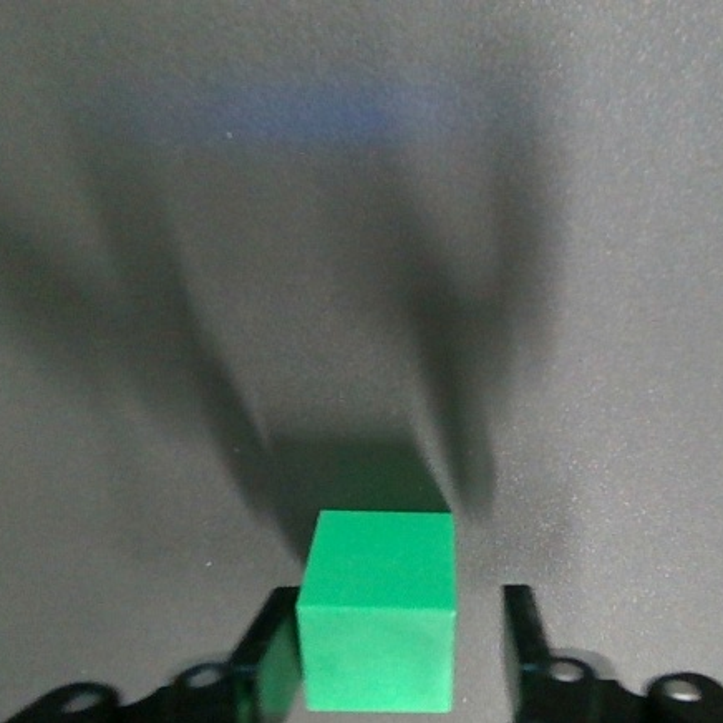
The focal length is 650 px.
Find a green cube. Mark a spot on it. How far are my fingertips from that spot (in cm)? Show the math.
Where the fingertips would meet: pixel (404, 648), depth ≈ 16.4 cm
Green cube: pixel (382, 611), depth ≈ 13.8 cm
Forward = object depth - fingertip depth = 13.8 - 16.4 = -2.6 cm
Right of the fingertips ≈ -0.3 cm
Down from the fingertips ≈ -1.8 cm
Straight-line distance = sqrt(forward^2 + right^2 + down^2) = sqrt((-2.6)^2 + (-0.3)^2 + (-1.8)^2) = 3.2 cm
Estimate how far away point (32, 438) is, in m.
0.15
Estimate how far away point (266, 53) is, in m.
0.11
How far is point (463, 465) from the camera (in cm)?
15.6
